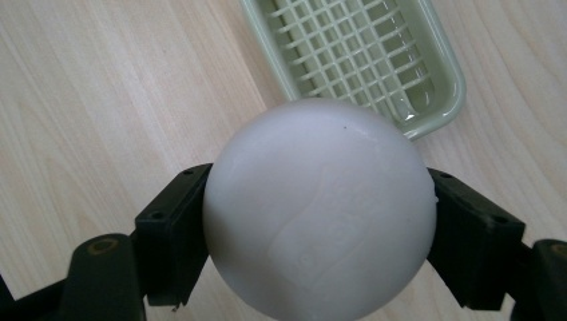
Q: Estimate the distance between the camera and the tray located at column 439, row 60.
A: Close to 14.8 cm.
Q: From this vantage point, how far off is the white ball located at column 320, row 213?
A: Maybe 7.0 cm.
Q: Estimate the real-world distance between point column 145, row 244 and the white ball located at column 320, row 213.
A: I get 4.1 cm.
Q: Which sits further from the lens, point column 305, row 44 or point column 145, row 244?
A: Point column 305, row 44 is the farther one.
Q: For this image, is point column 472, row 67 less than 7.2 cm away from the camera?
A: nope
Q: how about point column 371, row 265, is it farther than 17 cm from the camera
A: nope
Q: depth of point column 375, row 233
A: Estimated at 7.1 cm.
